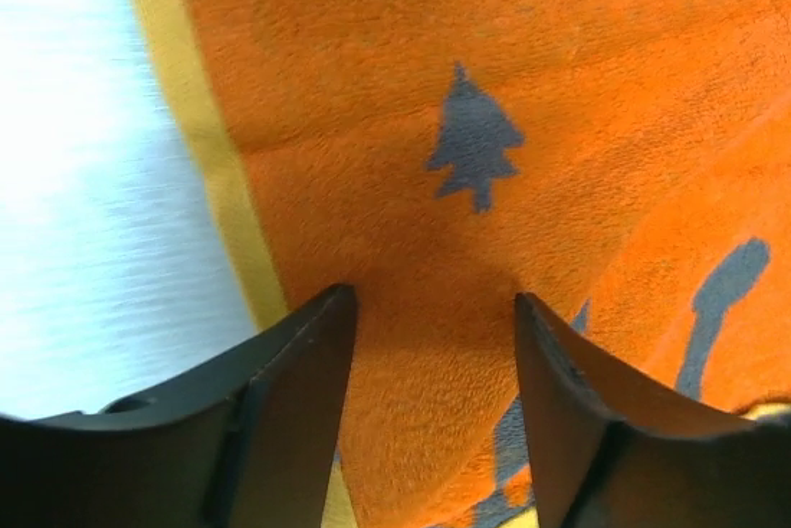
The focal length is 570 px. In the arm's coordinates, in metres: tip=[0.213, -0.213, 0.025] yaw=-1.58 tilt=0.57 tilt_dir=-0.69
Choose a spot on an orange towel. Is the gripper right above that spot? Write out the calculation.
Orange towel: pixel (622, 104)
Spot straight below the gripper: (419, 282)
Error right in the picture ≈ 0.059 m
Error up in the picture ≈ 0.046 m
Picture right, in the arm's axes = (cos(yaw), sin(yaw)) = (cos(-1.58), sin(-1.58)) = (-0.009, -1.000)
Picture up, in the arm's axes = (-sin(yaw), cos(yaw)) = (1.000, -0.009)
Move = error right · picture right + error up · picture up = 0.059 · (-0.009, -1.000) + 0.046 · (1.000, -0.009) = (0.045, -0.059) m
Goal = tip + move = (0.213, -0.213) + (0.045, -0.059) = (0.258, -0.272) m
Distance to move = √(0.045² + (-0.059)²) = 0.074 m
Lined up (within 0.02 m)? 0.074 ≥ 0.02, so no
